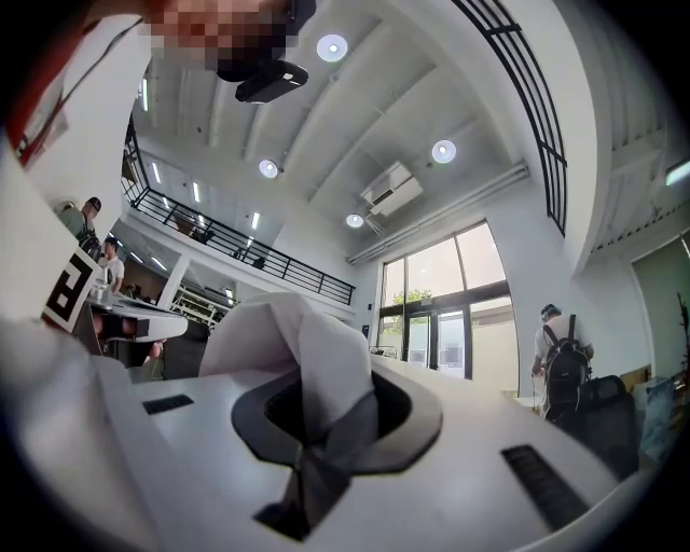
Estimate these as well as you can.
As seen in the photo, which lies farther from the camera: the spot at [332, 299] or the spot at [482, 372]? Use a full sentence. Comparing how far the spot at [332, 299] and the spot at [482, 372] are from the camera, the farther is the spot at [332, 299].
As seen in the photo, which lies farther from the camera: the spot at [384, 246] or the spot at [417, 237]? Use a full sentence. Comparing how far the spot at [384, 246] and the spot at [417, 237] are from the camera, the farther is the spot at [384, 246].
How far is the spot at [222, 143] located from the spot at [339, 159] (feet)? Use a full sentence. The spot at [222, 143] and the spot at [339, 159] sit about 13.6 feet from each other.
